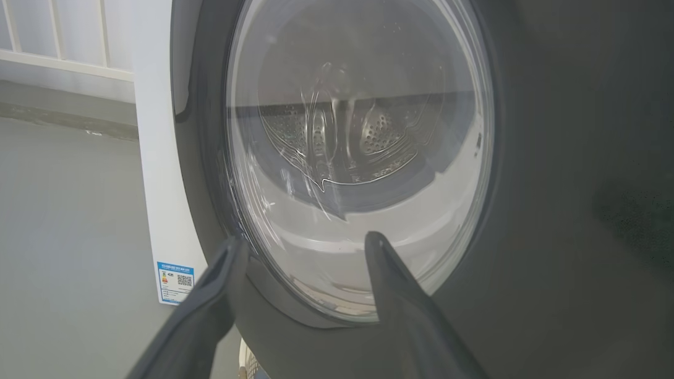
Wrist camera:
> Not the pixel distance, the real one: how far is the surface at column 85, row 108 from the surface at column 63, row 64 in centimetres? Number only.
17
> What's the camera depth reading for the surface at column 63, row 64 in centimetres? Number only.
106
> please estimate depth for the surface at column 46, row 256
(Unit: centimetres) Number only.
62
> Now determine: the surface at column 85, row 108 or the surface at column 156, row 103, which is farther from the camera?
surface at column 85, row 108
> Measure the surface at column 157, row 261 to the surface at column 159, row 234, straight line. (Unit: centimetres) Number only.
6
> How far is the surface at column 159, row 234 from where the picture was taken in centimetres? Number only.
50
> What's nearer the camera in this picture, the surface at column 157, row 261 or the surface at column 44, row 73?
surface at column 157, row 261
